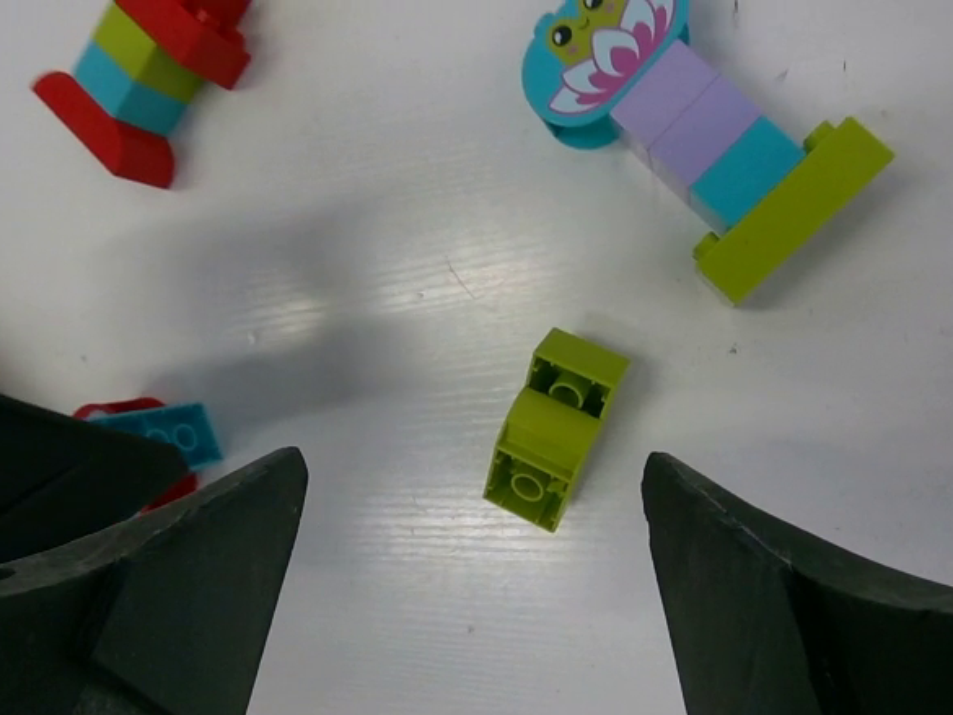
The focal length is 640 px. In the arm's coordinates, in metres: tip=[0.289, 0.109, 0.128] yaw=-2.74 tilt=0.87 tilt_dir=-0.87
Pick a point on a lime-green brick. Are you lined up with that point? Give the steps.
Lime-green brick: pixel (554, 427)
Spot straight below the gripper: (555, 426)
Offset right in the picture ≈ 0.000 m
Offset up in the picture ≈ 0.000 m
Picture right, in the arm's axes = (cos(yaw), sin(yaw)) = (cos(-2.74), sin(-2.74)) = (-0.920, -0.391)
Picture up, in the arm's axes = (-sin(yaw), cos(yaw)) = (0.391, -0.920)
Move = offset right × picture right + offset up × picture up = 0.000 × (-0.920, -0.391) + 0.000 × (0.391, -0.920) = (0.000, 0.000) m
Goal = tip + move = (0.289, 0.109) + (0.000, 0.000) = (0.289, 0.109) m
Length of the move = √(0.000² + 0.000²) = 0.000 m
Lined up (within 0.02 m)? 0.000 < 0.02, so yes
